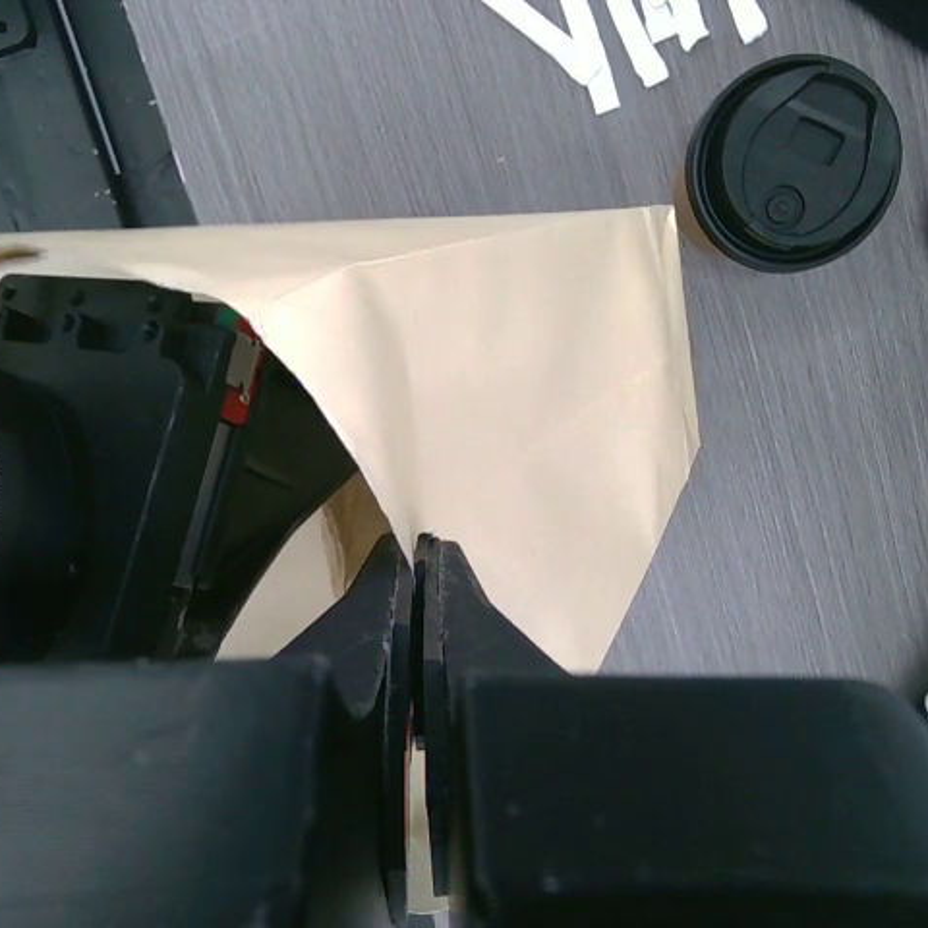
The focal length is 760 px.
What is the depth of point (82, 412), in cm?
12.1
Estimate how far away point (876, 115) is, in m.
0.30
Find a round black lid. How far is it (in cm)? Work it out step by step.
Pixel: (797, 149)
Edges: (724, 93), (866, 235)
Size in pixels = sqrt((866 - 724)^2 + (235 - 93)^2) = 201 px
Physical size: about 8.7 cm
Distance = focal length * physical size / size in pixels = 760 * 8.7 / 201 = 32.9 cm
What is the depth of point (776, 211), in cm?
31.6
